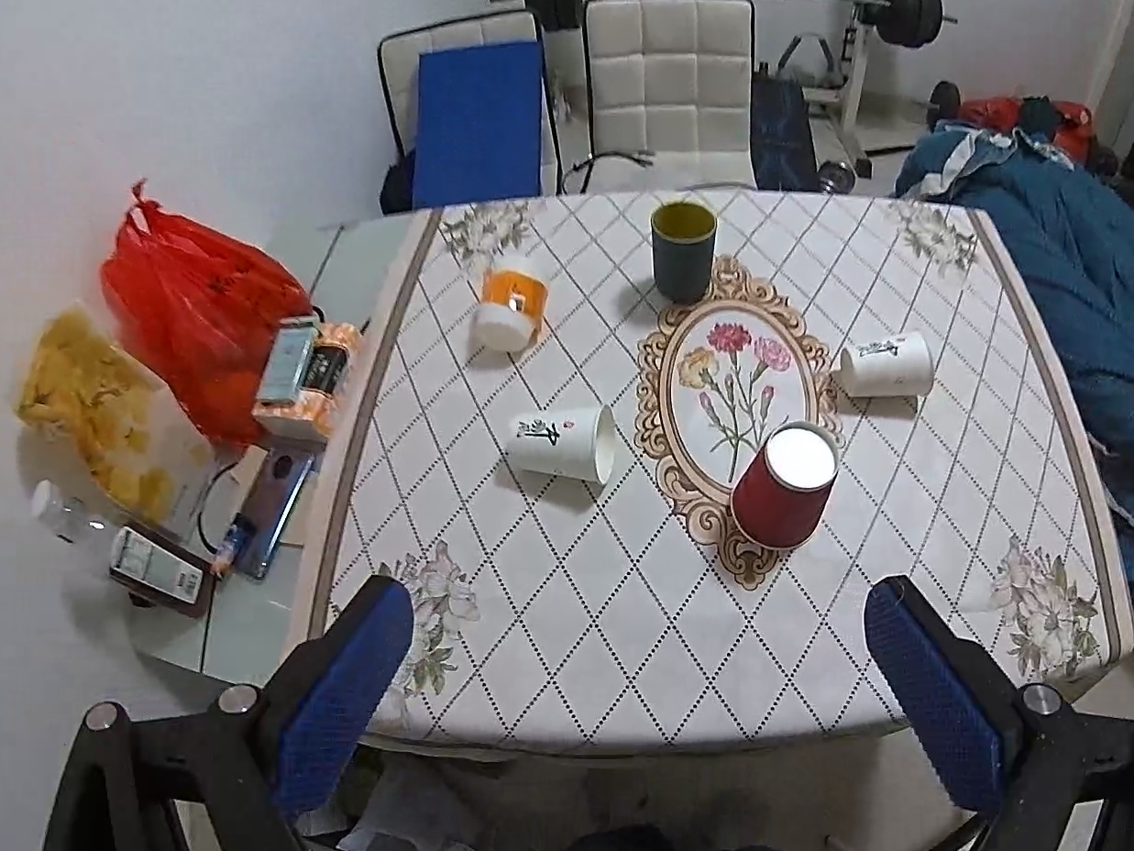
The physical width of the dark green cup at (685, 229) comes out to 67 millimeters.
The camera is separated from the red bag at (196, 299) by 500 millimeters.
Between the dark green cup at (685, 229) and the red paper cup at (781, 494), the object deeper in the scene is the dark green cup.
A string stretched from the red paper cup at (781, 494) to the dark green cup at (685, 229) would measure 335 millimeters.
